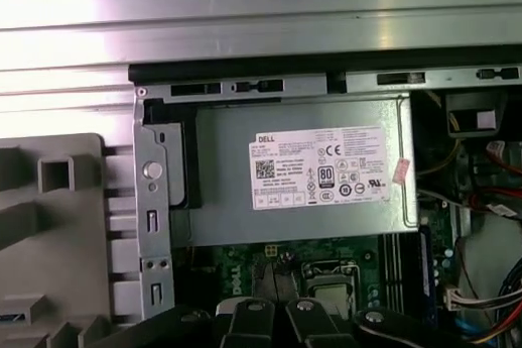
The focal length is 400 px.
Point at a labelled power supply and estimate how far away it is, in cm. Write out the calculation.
Location: (299, 167)
Opposite edges: (162, 166), (411, 150)
Size in pixels = √((411 − 162)² + (166 − 150)²) = 250 px
Physical size ≈ 13.9 cm
Distance from the camera = focal length × physical size ÷ size in pixels = 400 × 13.9 ÷ 250 = 22.2 cm
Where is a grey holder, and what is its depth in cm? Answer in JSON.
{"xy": [48, 279], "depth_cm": 36.7}
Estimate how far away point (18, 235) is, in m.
0.341
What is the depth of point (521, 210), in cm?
29.0
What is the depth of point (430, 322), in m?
0.339
